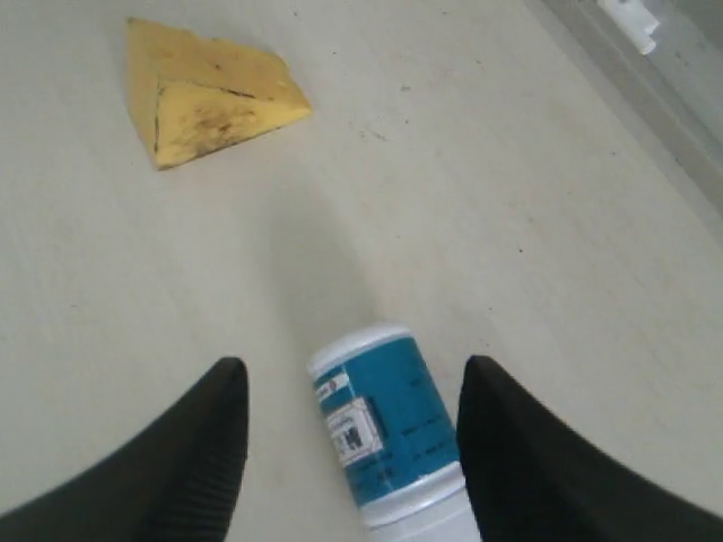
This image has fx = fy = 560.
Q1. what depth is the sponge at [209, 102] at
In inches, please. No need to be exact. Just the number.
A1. 8

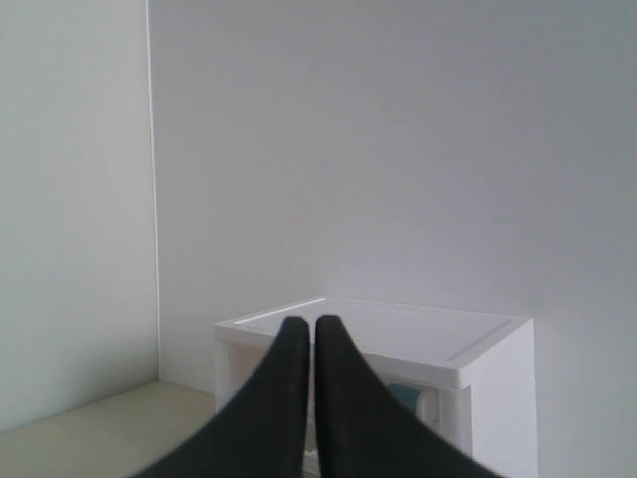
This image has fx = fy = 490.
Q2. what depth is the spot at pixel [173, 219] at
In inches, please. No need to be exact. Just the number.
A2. 42

